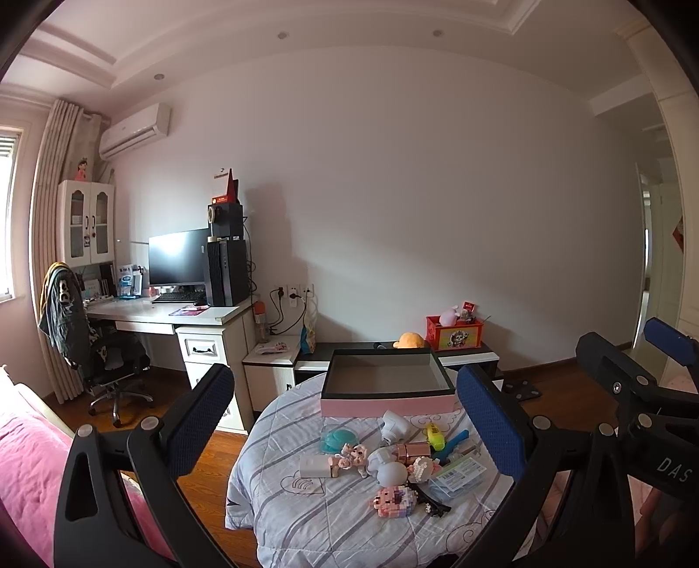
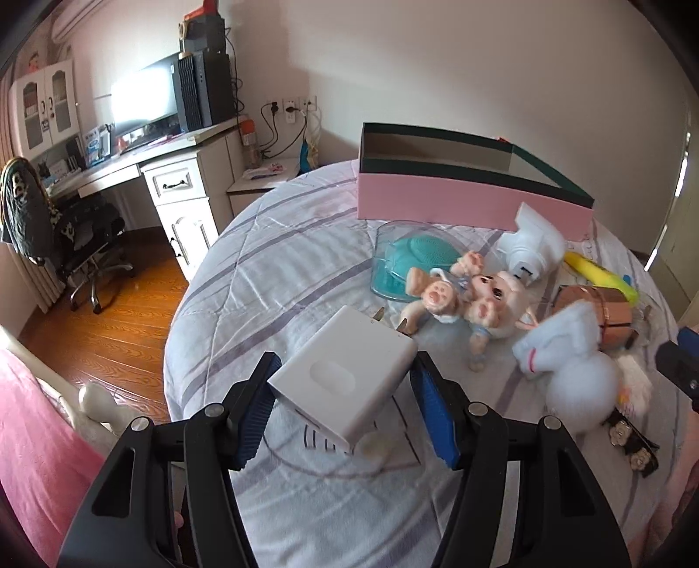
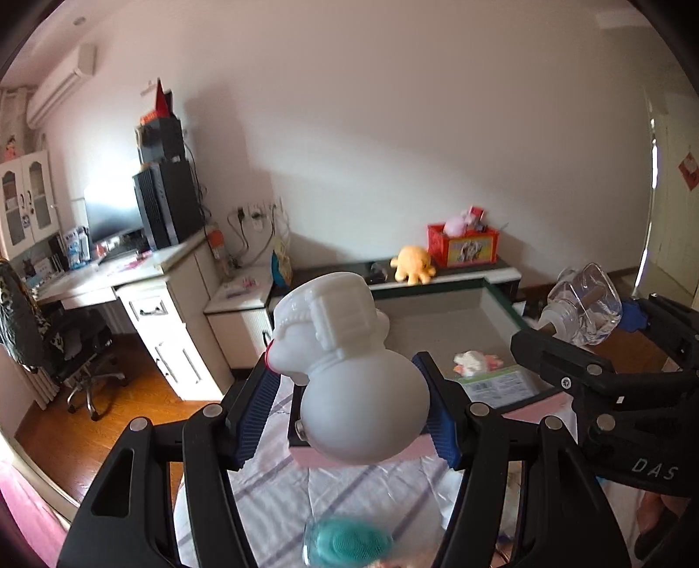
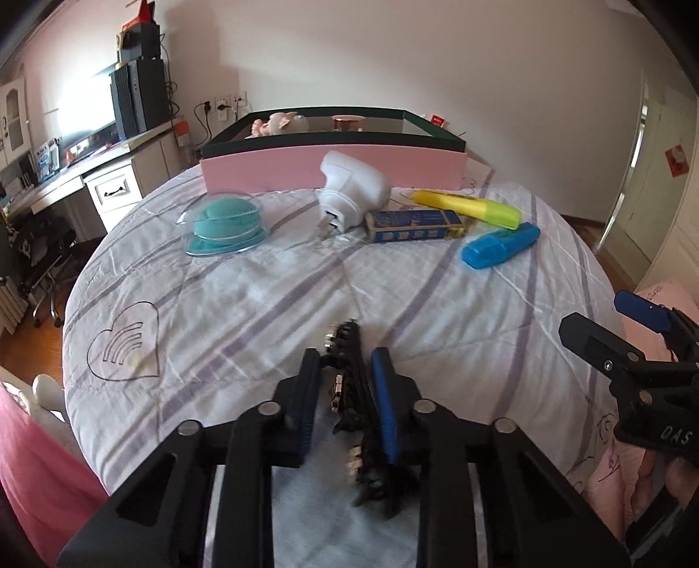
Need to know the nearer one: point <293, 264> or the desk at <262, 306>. the desk at <262, 306>
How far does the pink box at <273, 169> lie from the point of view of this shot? ~0.24 m
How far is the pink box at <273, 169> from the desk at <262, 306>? ~0.16 m
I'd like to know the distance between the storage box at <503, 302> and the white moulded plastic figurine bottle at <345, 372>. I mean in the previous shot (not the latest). ~0.34 m
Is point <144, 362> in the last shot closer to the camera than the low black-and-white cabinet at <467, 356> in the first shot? yes
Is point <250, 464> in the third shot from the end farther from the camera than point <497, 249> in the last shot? no
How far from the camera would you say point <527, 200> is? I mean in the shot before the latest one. ~1.28 m
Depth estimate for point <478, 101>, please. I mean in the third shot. ~1.03 m
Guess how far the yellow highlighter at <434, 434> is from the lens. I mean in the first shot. ~0.39 m
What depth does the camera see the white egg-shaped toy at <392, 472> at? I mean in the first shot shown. ~0.32 m
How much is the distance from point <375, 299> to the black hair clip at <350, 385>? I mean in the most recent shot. ~0.06 m
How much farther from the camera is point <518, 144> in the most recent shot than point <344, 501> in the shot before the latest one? 1.15 m
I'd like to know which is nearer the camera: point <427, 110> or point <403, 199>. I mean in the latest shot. point <403, 199>
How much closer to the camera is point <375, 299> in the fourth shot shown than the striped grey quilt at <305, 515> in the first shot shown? 0.12 m
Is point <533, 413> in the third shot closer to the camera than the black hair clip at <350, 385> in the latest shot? no
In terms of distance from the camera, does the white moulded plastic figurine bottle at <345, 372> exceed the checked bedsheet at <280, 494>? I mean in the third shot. no
